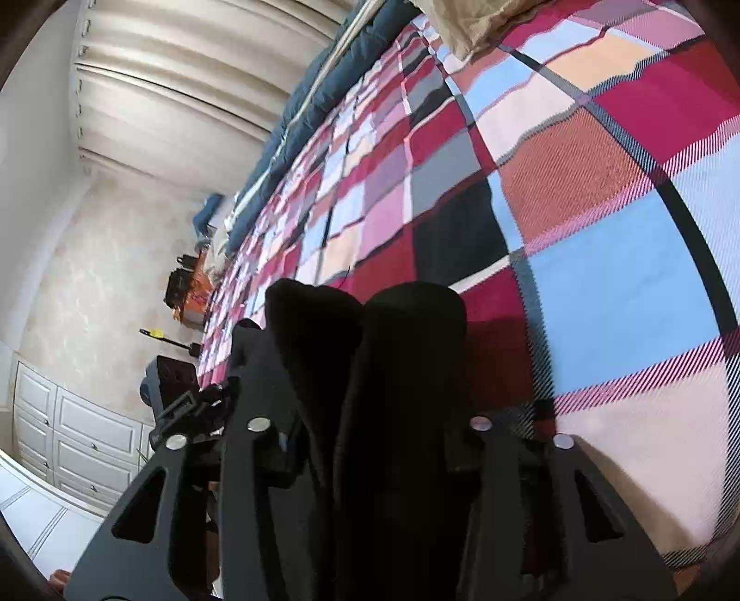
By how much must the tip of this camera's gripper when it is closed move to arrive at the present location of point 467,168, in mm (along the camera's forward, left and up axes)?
(26, -58, 116)

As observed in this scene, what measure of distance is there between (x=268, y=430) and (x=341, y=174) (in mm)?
372

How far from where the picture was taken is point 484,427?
7.3 centimetres

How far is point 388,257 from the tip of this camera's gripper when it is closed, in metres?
0.094

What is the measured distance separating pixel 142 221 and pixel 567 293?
2.849 m

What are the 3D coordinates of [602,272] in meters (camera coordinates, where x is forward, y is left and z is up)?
(0.074, -0.080, 0.009)

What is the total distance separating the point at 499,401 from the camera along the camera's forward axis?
0.094m

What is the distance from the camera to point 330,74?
60.2 centimetres

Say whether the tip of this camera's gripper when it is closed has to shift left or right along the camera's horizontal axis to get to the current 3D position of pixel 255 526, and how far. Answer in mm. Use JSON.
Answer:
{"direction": "left", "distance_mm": 24}

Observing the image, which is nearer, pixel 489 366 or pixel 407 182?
pixel 489 366

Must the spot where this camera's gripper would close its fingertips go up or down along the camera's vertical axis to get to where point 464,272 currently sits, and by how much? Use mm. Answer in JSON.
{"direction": "up", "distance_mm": 49}

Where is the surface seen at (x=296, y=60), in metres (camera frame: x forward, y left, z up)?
(1.081, 0.398, 1.268)

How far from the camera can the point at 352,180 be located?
0.327 m

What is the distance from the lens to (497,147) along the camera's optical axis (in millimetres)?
136

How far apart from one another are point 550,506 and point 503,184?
137 millimetres

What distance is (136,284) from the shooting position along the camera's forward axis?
5.796ft

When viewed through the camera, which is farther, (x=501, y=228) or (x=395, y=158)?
(x=395, y=158)

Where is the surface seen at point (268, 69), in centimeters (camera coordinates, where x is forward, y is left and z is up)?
(111.2, 56.7, 126.4)

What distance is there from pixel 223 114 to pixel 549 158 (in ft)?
6.037

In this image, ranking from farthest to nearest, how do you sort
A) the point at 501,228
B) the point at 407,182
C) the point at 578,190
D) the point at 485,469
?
1. the point at 407,182
2. the point at 501,228
3. the point at 578,190
4. the point at 485,469

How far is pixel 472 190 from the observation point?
14.5cm

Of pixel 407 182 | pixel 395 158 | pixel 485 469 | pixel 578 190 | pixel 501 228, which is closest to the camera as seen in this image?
pixel 485 469

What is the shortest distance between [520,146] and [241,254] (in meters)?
1.086

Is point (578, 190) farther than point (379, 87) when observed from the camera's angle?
No

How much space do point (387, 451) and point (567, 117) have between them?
6.53 inches

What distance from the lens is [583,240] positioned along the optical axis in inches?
3.27

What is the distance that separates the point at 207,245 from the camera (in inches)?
78.89
